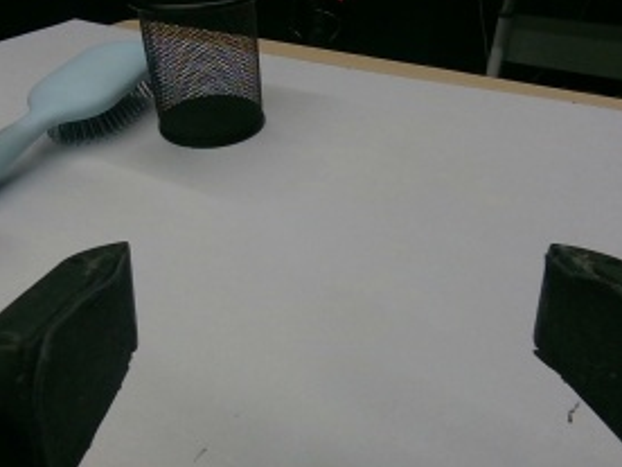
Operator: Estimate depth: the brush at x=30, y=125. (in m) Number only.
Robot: 0.328
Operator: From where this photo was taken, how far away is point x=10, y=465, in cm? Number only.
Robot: 6.1
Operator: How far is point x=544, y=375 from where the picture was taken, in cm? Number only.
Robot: 20.3
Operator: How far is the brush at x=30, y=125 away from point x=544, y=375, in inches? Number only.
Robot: 13.4
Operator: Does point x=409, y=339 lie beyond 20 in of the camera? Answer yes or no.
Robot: No.
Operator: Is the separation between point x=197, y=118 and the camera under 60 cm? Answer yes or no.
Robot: Yes.
